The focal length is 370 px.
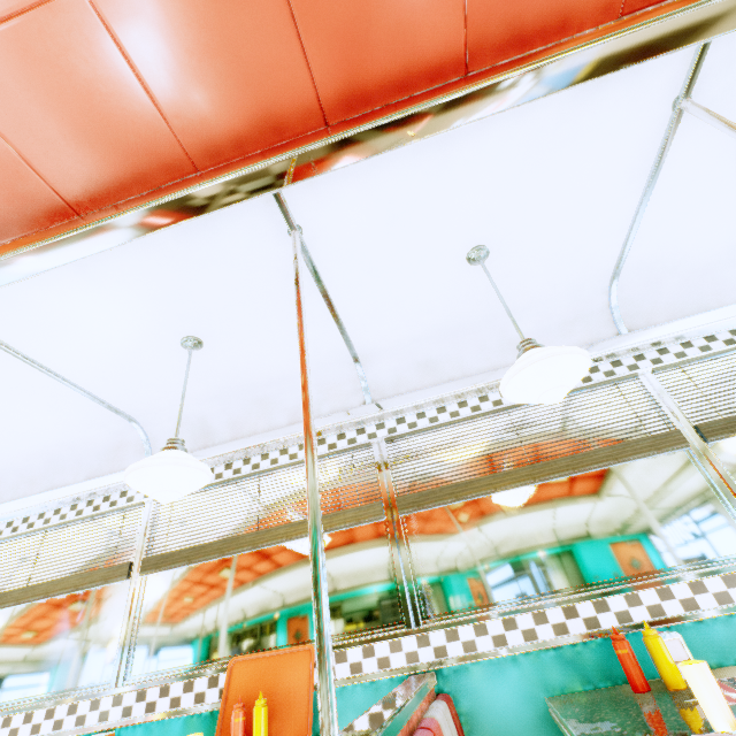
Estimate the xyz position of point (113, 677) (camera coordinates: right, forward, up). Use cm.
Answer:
(-168, 243, -205)

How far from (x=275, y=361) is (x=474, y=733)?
97.9 inches

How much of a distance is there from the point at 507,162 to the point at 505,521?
2.12m

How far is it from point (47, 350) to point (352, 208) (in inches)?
85.9

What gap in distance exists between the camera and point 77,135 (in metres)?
1.61

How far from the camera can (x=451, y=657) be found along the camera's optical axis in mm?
2045

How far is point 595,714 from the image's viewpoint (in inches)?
56.7

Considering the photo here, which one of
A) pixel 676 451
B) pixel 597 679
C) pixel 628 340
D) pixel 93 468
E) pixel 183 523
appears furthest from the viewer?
pixel 93 468

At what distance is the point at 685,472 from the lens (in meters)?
2.29

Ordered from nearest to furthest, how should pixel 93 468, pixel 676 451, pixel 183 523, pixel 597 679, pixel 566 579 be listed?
pixel 597 679 → pixel 566 579 → pixel 676 451 → pixel 183 523 → pixel 93 468

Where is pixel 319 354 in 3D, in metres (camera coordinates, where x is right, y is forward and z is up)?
(-0.38, 2.87, 0.10)

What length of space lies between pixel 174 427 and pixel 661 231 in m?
3.97

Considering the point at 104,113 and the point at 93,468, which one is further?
the point at 93,468

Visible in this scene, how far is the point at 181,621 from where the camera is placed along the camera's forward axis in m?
2.55

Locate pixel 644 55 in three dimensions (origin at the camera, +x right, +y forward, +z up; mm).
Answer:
(1146, 1524, 1293)

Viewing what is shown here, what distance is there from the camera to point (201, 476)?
1968mm

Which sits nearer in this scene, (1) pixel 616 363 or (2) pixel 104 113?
(2) pixel 104 113

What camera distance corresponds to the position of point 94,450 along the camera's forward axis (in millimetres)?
3299

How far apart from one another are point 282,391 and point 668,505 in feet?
9.02

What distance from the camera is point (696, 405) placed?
2.49m

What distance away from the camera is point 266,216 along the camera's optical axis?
1918 mm

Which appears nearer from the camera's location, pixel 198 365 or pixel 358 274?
pixel 358 274

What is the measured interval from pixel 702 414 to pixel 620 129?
1840mm
